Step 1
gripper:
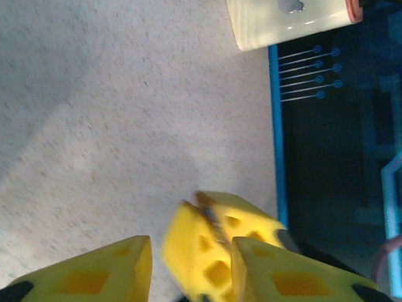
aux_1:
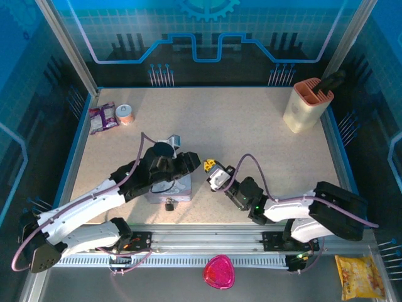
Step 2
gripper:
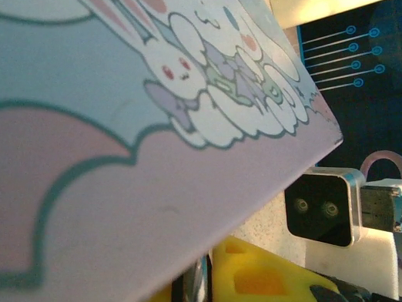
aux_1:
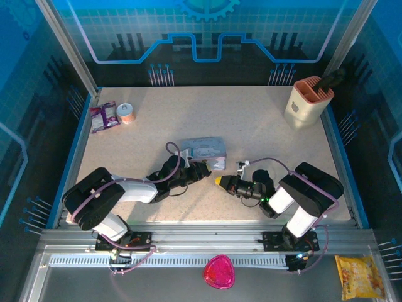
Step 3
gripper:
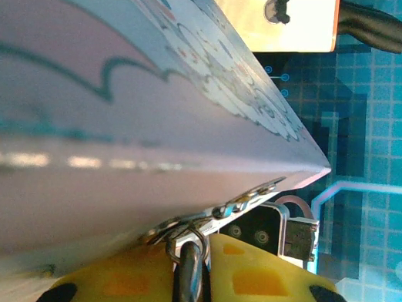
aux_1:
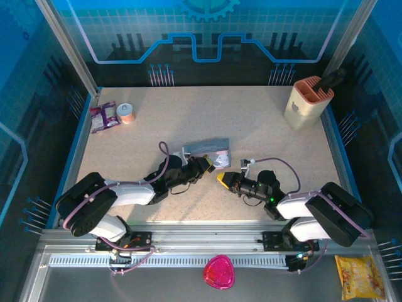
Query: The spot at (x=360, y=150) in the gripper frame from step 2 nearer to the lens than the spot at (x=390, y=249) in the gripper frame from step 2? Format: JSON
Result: {"result": false}
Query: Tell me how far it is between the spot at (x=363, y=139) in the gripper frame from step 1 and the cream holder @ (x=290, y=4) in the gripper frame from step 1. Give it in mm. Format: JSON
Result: {"result_mm": 329}
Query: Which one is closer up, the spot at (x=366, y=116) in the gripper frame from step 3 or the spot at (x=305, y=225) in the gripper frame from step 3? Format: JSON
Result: {"result": "spot at (x=305, y=225) in the gripper frame from step 3"}
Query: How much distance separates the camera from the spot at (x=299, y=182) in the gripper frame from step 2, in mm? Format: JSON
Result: {"result_mm": 186}
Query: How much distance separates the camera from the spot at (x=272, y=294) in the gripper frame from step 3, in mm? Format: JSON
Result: {"result_mm": 69}
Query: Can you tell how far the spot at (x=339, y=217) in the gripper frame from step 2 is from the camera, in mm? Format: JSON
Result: {"result_mm": 171}
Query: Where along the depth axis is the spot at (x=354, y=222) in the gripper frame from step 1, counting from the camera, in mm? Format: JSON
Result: {"result_mm": 654}
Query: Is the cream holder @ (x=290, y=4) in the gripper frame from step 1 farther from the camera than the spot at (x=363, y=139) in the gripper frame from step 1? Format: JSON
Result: {"result": false}
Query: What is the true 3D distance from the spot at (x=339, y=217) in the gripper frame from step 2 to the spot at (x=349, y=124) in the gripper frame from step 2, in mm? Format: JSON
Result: {"result_mm": 518}
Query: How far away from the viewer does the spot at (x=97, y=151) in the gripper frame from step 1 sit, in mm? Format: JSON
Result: {"result_mm": 321}
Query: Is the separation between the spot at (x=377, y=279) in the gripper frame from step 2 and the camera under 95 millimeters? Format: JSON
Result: {"result": false}
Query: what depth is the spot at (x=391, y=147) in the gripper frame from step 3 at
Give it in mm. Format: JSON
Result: {"result_mm": 613}
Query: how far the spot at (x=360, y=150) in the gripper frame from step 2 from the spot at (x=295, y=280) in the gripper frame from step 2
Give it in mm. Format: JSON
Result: {"result_mm": 628}
